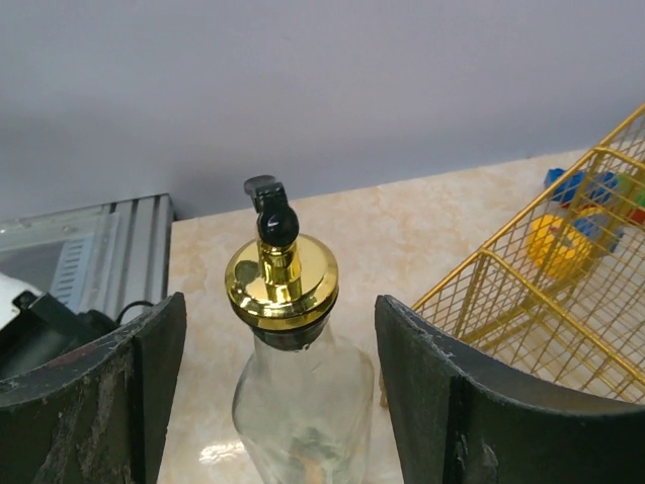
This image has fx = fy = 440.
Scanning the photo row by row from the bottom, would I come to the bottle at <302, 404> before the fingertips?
Yes.

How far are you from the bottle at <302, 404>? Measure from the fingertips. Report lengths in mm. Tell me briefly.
Distance from the claw tips to the bottle at <302, 404> is estimated at 47 millimeters.

